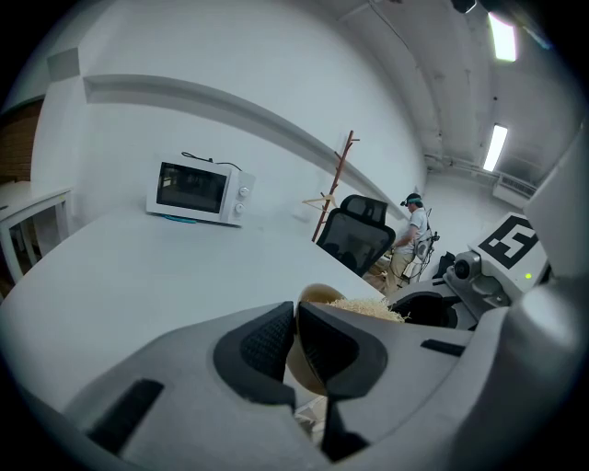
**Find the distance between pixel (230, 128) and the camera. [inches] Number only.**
30.6

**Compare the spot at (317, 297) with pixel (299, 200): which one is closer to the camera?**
spot at (317, 297)

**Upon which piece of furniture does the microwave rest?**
The white table

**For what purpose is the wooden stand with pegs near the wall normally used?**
Hanging coats and other garments

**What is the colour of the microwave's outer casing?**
The microwave's outer casing is white.

